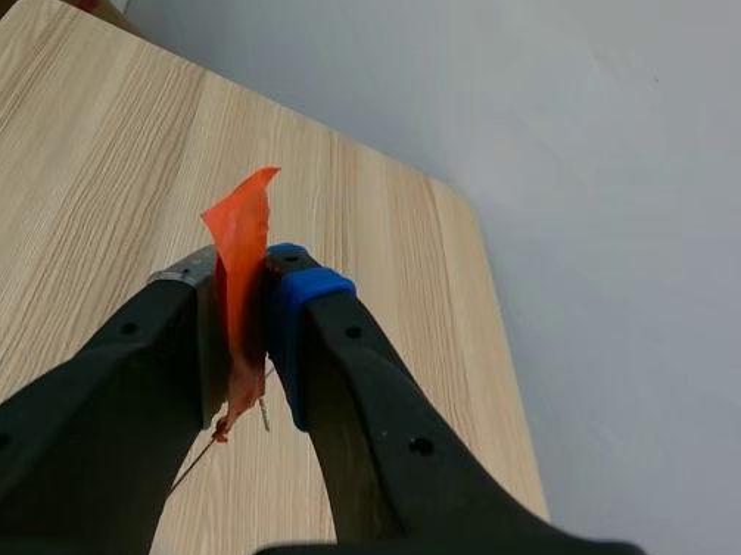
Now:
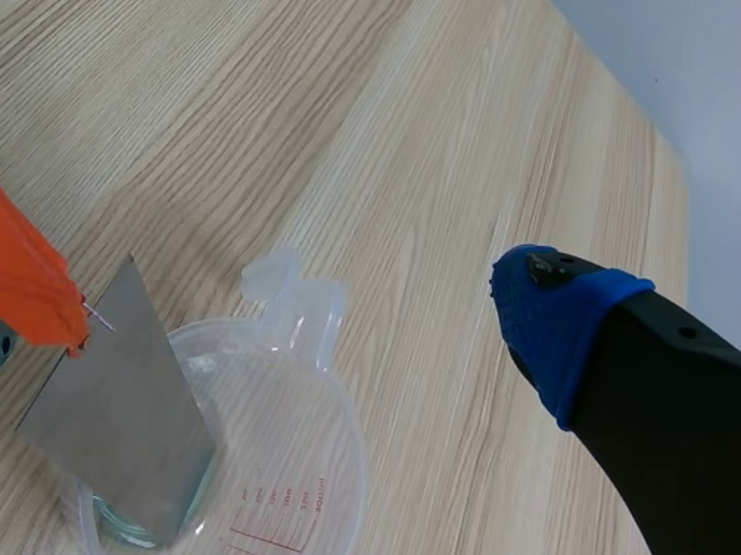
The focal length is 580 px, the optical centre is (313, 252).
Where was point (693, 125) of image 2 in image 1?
[456, 165]
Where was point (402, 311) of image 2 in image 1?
[238, 430]
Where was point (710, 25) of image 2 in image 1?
[432, 91]
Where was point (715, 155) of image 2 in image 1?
[482, 182]
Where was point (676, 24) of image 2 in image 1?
[409, 97]
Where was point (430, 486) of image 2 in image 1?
out of view
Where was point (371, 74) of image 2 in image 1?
[157, 247]
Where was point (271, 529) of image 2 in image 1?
out of view
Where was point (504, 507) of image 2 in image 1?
hidden
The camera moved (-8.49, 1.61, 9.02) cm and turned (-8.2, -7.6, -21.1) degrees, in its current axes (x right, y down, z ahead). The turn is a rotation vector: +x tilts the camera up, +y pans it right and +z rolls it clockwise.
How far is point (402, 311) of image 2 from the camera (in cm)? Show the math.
In image 1: (238, 430)
Lens distortion: small
With the camera's turn undone = (238, 430) rotated by (8.2, 7.6, 21.1) degrees = (273, 319)
Shift in x = 273 - 402 = -129 px
Pixels from centre = 273 - 313 = -40 px
Depth = (focal length * move right - pixels from centre * move ahead) / shift = (580 * (-8.49) - (-40) * 9.02) / (-129) = (-4924.2 - (-360.8)) / (-129) = -4563.4 / (-129) = 35.4 cm
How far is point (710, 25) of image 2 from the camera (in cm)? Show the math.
In image 1: (432, 91)
Lens distortion: too large to triangulate
Depth: about 59.9 cm
